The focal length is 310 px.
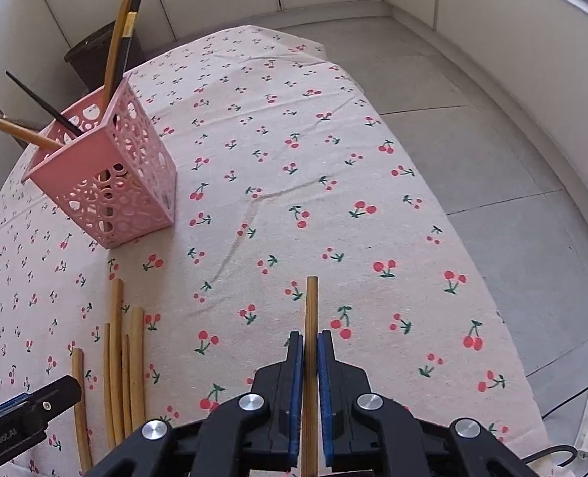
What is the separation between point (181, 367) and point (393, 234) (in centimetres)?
15.5

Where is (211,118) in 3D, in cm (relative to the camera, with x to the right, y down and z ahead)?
(-8.3, -12.1, 29.0)

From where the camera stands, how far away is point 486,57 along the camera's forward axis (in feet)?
1.851

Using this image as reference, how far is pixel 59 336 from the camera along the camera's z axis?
19.3 centimetres

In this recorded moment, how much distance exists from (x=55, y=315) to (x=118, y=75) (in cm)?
19.8

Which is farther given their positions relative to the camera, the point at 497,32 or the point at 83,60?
the point at 83,60

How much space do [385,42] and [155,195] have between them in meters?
1.008

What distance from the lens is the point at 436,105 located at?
656mm

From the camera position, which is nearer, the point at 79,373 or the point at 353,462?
the point at 353,462

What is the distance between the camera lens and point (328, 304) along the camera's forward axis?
0.572 feet

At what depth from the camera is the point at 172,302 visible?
192 mm

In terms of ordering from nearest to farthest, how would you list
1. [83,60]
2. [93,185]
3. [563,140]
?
[93,185]
[563,140]
[83,60]

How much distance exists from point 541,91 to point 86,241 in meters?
0.773

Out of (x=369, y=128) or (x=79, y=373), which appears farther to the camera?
(x=369, y=128)

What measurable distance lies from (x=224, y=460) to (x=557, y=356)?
0.527 m

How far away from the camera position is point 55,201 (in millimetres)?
167

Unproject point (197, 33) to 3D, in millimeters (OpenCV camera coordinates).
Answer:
(-374, -788, 961)

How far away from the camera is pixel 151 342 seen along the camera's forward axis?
0.586 ft

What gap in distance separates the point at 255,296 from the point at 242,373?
0.047 m

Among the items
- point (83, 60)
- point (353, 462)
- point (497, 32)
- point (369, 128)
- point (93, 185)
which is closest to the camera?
point (353, 462)

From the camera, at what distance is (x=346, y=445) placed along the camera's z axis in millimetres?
58

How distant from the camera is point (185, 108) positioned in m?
0.304

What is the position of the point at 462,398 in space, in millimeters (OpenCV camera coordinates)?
(89, 83, 132)
